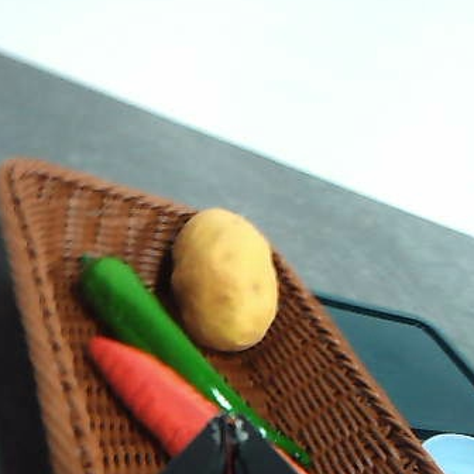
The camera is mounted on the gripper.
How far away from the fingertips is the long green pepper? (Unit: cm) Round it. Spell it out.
Twenty-one centimetres
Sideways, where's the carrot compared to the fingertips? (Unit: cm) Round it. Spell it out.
Left four centimetres
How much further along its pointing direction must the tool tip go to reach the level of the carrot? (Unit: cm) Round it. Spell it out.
Fifteen centimetres
